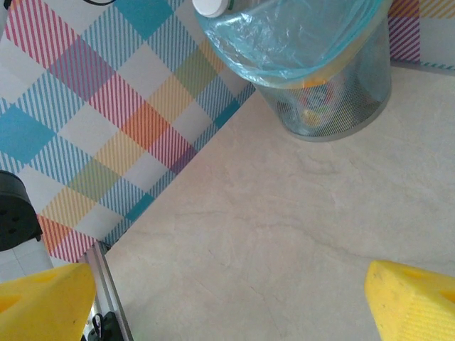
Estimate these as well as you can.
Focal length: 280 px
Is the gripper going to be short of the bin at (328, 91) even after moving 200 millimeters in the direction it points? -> yep
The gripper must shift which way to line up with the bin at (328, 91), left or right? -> I'd say right.
